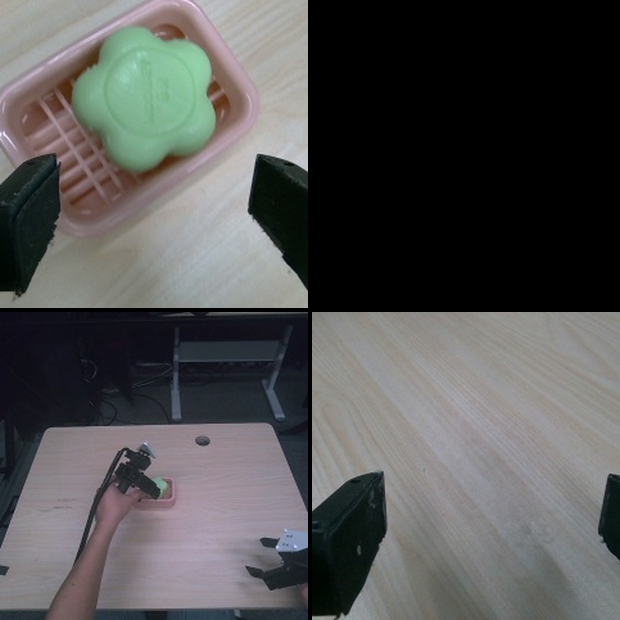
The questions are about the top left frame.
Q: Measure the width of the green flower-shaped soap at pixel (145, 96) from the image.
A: 0.060 m
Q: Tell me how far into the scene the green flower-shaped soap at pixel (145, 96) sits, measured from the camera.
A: 0.116 m
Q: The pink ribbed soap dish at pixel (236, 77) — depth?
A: 0.145 m
